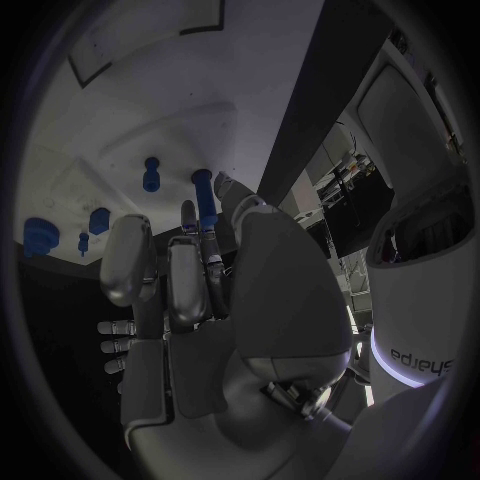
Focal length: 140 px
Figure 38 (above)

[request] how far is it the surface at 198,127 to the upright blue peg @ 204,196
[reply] 46 mm.
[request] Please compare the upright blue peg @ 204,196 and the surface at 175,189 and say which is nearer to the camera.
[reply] The upright blue peg @ 204,196.
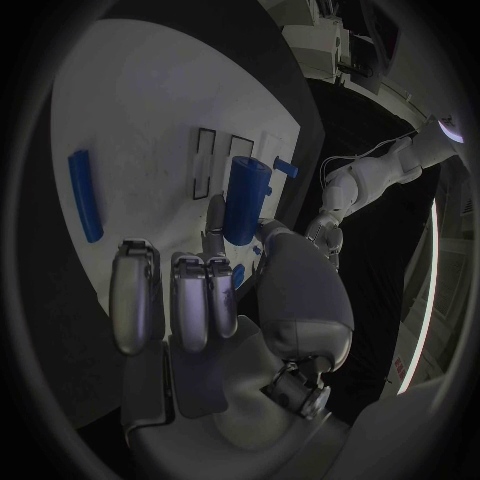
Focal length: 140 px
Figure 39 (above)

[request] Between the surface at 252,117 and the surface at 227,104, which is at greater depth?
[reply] The surface at 252,117.
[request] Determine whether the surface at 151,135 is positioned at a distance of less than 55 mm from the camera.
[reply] No.
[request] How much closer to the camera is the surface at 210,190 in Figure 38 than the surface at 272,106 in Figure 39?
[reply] 47 mm.
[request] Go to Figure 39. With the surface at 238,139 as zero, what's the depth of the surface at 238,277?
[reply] 181 mm.
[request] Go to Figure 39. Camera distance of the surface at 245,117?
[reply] 139 mm.
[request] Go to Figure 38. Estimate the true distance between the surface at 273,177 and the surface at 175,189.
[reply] 142 mm.
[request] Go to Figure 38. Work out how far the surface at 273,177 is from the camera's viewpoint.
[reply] 195 mm.
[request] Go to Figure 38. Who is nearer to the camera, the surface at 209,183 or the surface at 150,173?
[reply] The surface at 150,173.
